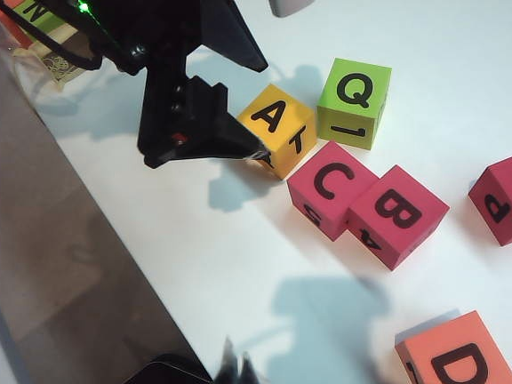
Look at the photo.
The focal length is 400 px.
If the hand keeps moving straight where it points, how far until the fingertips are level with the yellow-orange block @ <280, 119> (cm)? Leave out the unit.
26.8

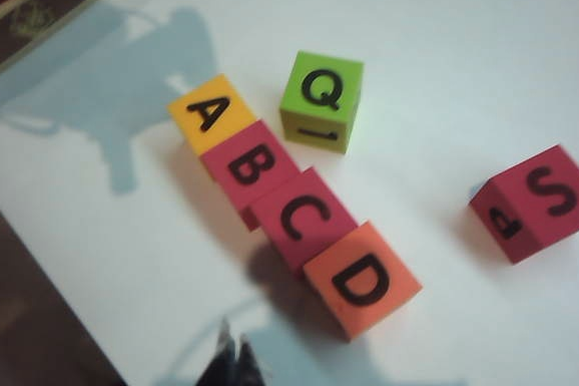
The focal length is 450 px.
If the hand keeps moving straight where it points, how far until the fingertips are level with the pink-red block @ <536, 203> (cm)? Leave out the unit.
16.4

